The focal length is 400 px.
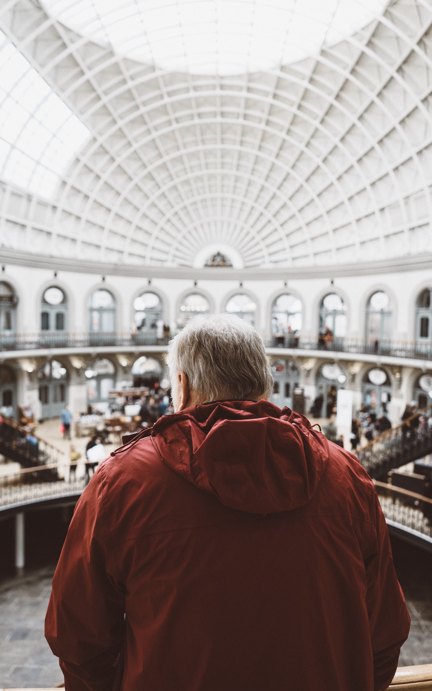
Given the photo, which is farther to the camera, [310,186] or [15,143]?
[310,186]

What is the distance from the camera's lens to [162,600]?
49.6 inches

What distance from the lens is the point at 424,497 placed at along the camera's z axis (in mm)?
13281

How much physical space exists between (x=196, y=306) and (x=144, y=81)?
14.5 m

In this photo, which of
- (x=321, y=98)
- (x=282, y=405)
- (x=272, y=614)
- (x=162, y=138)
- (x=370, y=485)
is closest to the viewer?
(x=272, y=614)

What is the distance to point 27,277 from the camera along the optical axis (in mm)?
23328

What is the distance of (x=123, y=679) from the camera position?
1.38m

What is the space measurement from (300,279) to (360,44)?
13.8 m

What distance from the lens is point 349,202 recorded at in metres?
25.0

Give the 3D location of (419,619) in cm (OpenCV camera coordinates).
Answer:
(621, 834, 1219)

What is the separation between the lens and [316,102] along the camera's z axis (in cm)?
2197

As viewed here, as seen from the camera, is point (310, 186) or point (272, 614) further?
point (310, 186)

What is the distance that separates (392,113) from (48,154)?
1796cm

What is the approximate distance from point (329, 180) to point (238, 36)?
9.44m

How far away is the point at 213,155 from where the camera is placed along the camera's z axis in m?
27.5

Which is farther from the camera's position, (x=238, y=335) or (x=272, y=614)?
(x=238, y=335)

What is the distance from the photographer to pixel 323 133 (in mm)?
23438

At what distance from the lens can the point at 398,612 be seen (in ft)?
5.29

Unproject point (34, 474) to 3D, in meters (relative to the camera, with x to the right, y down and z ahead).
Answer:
(-6.97, 4.97, 15.42)

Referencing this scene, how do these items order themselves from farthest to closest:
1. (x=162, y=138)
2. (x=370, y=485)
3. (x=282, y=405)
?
(x=162, y=138) → (x=282, y=405) → (x=370, y=485)

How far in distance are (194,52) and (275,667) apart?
2498cm

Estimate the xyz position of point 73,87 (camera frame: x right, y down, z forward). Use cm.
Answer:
(-696, -1259, 1955)

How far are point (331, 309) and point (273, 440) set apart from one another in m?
27.1
